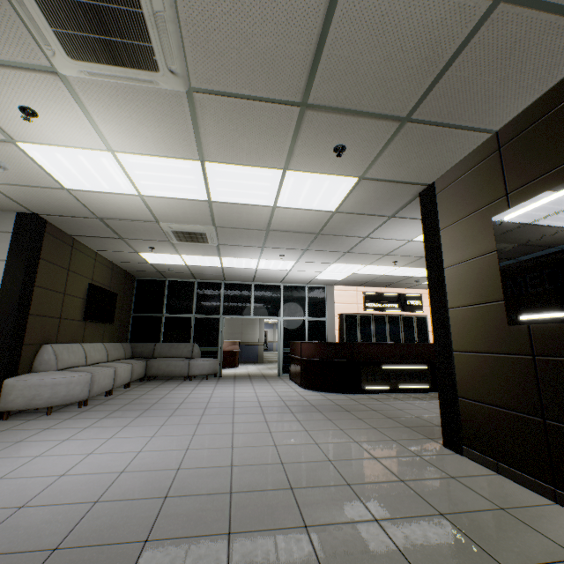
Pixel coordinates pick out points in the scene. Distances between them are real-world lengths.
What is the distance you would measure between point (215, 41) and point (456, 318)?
11.6 feet

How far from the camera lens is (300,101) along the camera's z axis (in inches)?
98.7

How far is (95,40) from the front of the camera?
77.2 inches

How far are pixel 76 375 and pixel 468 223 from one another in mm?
6314

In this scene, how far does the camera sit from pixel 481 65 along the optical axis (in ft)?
7.09

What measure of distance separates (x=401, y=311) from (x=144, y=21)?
433 inches

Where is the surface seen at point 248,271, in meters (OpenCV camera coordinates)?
(-1.05, -0.31, 8.74)

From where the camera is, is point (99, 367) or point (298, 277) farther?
point (298, 277)

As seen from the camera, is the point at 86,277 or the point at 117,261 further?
the point at 117,261

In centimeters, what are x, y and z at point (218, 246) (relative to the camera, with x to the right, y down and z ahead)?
(-144, -81, 643)

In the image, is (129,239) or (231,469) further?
(129,239)

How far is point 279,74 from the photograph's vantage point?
225 centimetres

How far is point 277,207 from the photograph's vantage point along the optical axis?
452 centimetres

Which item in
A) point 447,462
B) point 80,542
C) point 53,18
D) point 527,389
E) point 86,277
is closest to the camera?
point 80,542

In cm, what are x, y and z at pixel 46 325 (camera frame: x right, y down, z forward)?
(-438, 81, 524)

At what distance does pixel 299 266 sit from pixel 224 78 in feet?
19.5

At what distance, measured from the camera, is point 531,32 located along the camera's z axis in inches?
75.9

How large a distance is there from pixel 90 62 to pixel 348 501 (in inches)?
152

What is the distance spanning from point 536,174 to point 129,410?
6.28 m

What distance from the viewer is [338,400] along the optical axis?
5.90 m

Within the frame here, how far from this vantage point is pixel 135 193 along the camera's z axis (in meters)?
4.12

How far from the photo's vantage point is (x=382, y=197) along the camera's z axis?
4160mm

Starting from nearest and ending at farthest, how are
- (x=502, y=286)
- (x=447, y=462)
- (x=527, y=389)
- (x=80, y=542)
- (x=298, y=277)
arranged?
1. (x=80, y=542)
2. (x=527, y=389)
3. (x=502, y=286)
4. (x=447, y=462)
5. (x=298, y=277)
